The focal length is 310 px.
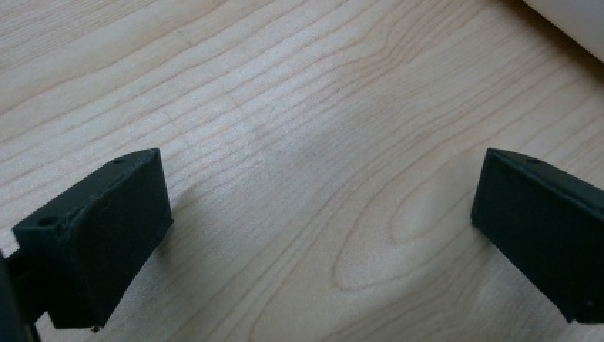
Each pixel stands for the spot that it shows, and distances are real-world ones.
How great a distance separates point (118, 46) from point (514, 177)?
5.46 inches

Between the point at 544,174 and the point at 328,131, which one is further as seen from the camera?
the point at 328,131

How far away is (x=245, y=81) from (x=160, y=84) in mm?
31

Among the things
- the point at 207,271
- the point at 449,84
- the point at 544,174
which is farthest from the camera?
the point at 449,84

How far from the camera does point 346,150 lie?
0.344ft

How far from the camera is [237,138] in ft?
0.347

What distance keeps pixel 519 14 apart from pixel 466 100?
51mm

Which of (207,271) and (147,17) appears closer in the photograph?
(207,271)

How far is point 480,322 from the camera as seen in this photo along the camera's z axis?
8.5cm

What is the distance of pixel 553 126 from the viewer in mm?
109

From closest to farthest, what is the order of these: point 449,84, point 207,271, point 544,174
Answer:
point 544,174 < point 207,271 < point 449,84

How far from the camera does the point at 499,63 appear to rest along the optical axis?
0.390 feet

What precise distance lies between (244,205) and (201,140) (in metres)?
0.028

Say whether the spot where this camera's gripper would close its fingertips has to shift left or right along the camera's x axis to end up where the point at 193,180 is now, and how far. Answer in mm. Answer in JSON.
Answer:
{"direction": "left", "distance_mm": 40}

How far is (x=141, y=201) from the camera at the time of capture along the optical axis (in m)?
0.072

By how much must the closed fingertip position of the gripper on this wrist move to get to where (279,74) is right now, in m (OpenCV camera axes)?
(-0.013, -0.031, 0.008)

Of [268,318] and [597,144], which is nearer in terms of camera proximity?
[268,318]

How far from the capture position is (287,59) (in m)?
0.118

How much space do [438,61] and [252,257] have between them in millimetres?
99

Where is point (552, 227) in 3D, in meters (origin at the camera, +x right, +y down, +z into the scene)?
(0.053, 0.012, 0.065)

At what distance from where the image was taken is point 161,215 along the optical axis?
79mm

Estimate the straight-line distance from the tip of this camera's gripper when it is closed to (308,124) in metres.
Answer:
0.012

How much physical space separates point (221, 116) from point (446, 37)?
0.307ft

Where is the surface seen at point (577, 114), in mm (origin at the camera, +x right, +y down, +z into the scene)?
(99, -20, 111)

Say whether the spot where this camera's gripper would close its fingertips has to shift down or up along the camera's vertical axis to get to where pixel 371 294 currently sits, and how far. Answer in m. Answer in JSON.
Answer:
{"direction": "down", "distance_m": 0.040}

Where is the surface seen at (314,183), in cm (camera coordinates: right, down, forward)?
(0.4, 0.4, 10.0)

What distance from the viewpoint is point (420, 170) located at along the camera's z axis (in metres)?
0.102
